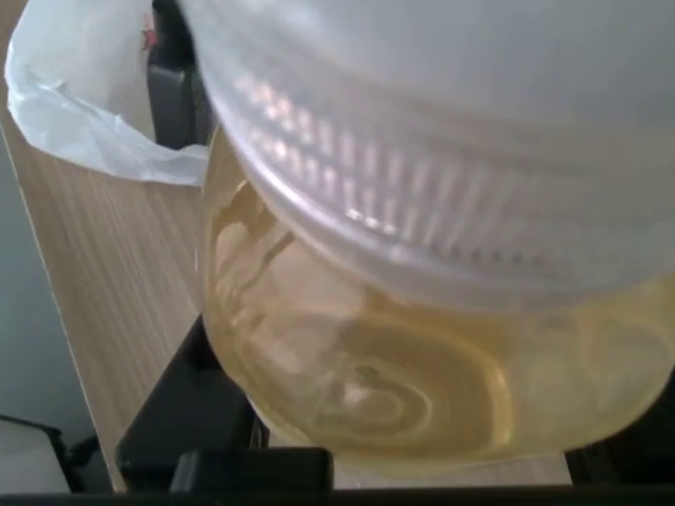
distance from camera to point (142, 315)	34.1 centimeters
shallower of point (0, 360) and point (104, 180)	Point (104, 180)
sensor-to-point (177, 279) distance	36.4 centimeters
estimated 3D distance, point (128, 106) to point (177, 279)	18.9 centimeters
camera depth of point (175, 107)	37.7 centimeters
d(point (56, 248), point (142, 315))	8.6 centimeters
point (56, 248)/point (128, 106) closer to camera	Point (56, 248)
